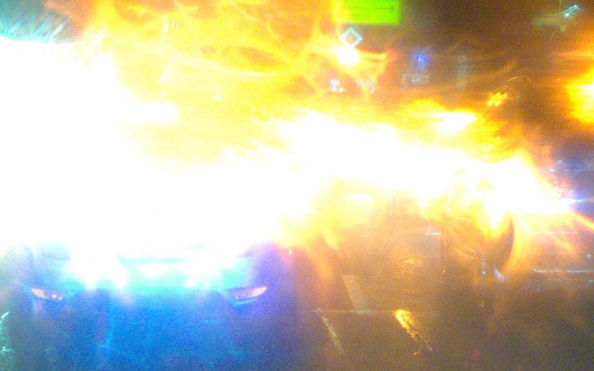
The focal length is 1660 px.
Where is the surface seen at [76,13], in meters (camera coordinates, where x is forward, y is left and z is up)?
(29.15, 3.89, 3.01)

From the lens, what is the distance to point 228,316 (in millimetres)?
9613

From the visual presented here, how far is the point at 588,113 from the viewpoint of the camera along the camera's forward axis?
35.3 ft

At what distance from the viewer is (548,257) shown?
35.6 ft

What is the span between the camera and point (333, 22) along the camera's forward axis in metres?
55.5

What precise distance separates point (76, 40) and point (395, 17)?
27404 millimetres

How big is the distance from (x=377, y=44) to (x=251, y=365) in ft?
152

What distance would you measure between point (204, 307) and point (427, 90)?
4253 cm

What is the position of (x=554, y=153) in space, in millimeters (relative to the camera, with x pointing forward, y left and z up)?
(10794, -1667, 206)

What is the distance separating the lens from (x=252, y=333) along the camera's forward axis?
31.5 ft

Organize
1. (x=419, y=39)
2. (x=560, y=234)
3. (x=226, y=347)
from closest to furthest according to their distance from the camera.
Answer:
(x=226, y=347)
(x=560, y=234)
(x=419, y=39)

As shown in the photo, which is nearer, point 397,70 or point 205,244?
point 205,244

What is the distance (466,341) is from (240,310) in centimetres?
190

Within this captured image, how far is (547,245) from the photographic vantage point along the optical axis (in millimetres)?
10789

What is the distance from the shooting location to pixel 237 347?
379 inches

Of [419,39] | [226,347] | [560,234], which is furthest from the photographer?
[419,39]

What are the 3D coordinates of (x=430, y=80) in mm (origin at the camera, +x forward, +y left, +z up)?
(51623, -4158, 3243)

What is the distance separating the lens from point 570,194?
1081cm

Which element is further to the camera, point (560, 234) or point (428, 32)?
point (428, 32)

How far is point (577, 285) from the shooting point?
10.8m

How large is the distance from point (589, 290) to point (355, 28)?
45.0 meters

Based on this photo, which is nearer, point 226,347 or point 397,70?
point 226,347

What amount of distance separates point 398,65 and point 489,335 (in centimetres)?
4500
